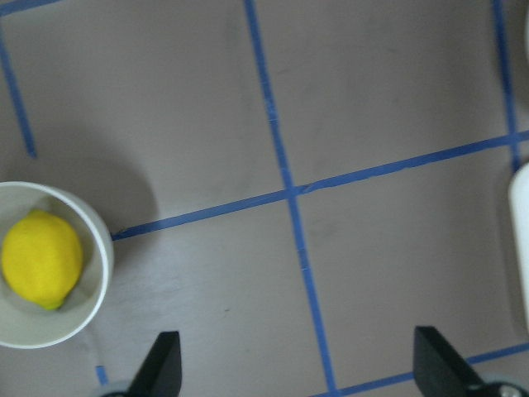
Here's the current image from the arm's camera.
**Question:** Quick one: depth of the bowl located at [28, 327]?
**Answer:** 14.4 inches

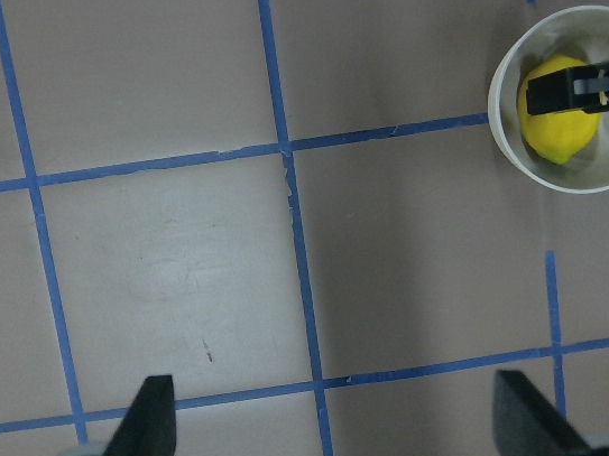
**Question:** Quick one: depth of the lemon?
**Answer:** 17.3 inches

